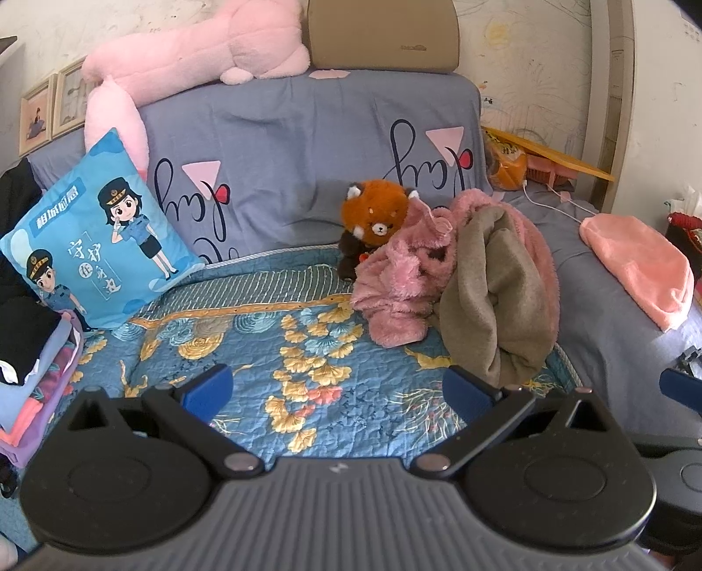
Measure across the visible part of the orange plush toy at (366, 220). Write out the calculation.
Physical span ≈ 23.1 cm
Edge pixels: (338, 273), (389, 181)
Apparent span = sqrt((389 - 338)^2 + (273 - 181)^2) = 105 px
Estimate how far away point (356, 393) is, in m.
0.486
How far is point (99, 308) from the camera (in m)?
0.592
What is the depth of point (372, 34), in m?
0.624
